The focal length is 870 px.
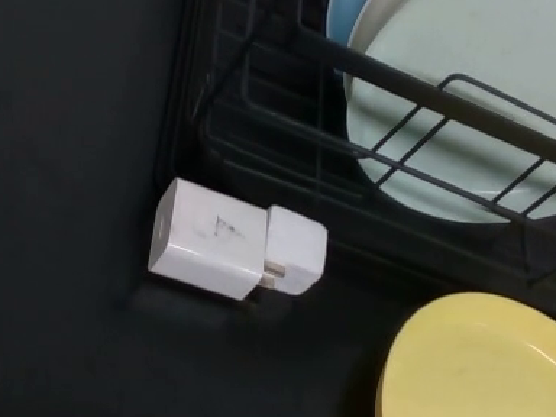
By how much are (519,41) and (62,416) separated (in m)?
0.308

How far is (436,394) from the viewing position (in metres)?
0.490

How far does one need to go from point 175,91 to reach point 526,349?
0.263 metres

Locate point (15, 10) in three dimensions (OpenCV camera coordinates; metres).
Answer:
(-0.151, -0.113, 0.508)

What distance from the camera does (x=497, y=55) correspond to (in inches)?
19.47

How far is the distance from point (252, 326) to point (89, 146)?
0.133 m

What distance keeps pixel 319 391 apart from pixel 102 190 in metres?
0.158

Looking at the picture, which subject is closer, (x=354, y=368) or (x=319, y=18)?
(x=354, y=368)

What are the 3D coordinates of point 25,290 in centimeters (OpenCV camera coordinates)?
(-11.9, 3.9, 40.6)

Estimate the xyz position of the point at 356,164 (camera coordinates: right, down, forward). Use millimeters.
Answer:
(48, -27, 536)

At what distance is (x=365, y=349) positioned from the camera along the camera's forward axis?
0.491m

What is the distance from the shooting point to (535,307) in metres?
0.554

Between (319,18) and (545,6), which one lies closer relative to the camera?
(545,6)

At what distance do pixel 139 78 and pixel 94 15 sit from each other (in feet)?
0.166

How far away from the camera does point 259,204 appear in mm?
486

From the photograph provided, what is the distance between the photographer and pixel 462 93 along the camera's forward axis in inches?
19.66

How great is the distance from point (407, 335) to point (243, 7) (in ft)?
0.766

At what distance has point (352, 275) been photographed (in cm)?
51.9

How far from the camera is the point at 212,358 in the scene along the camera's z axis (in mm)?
437

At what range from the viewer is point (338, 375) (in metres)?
0.470
